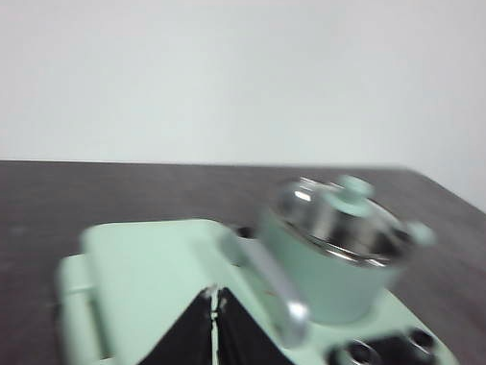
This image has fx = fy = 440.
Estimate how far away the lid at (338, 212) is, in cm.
48.7
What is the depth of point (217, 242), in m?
0.479
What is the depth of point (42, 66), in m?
0.658
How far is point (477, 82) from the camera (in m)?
1.091
